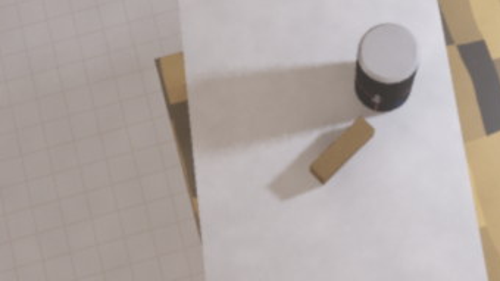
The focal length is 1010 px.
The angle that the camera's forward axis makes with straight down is 15°.
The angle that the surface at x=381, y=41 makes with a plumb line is 90°.
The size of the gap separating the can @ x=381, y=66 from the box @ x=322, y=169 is 19 mm.
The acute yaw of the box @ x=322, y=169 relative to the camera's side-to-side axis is 44°.
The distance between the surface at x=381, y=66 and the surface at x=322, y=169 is 140 mm.
